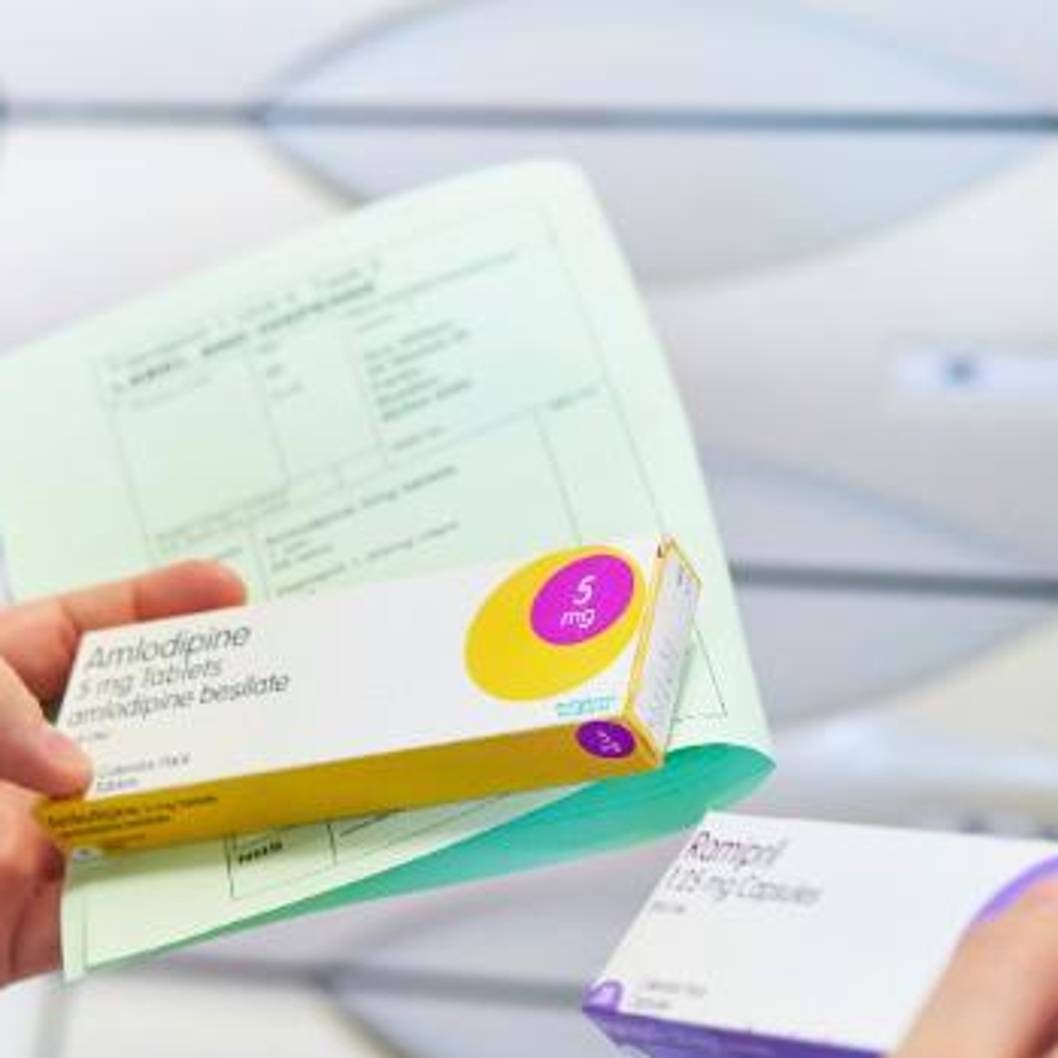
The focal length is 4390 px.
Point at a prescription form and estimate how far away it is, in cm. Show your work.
Pixel: (359, 486)
Edges: (104, 965), (559, 165)
Span in pixels = √((559 - 104)² + (965 - 165)²) = 920 px
True span ≈ 19.0 cm
Distance = focal length · true span / span in pixels = 4390 · 19.0 / 920 = 90.7 cm
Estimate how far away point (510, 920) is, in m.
1.225
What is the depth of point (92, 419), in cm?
93.2
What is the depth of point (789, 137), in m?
1.119
